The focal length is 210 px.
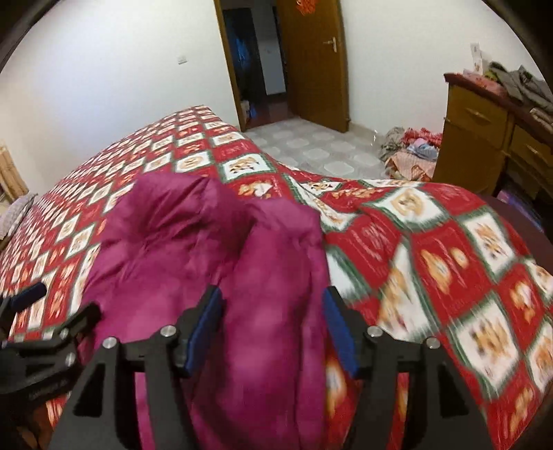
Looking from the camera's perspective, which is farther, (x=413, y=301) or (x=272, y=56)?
(x=272, y=56)

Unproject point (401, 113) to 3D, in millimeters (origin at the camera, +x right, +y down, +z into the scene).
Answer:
(997, -946, 1199)

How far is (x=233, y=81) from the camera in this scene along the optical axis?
66.27 inches

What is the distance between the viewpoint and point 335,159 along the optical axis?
4.879 feet

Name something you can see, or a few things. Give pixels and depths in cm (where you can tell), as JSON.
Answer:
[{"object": "jacket", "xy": [193, 248]}, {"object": "open wooden door", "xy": [310, 62], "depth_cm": 160.5}, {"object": "wooden dresser", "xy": [483, 138]}]

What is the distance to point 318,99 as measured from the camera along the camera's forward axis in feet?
6.149

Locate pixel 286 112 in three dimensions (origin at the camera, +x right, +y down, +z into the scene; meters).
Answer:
(0.218, -1.754, 2.640)

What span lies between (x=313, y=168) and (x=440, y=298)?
56.13 inches

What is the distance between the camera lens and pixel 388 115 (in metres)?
1.325

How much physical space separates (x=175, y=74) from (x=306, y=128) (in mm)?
1447

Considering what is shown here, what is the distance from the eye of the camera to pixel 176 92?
4.866ft

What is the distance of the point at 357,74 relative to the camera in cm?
133.9

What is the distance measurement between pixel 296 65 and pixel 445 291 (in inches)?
101.70

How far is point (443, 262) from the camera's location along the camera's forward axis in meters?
0.145

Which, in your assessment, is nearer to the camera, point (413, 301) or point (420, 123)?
point (413, 301)

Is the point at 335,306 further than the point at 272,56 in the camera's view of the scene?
No

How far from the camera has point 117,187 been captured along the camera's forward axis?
390mm

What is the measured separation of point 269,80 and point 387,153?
2.849 meters
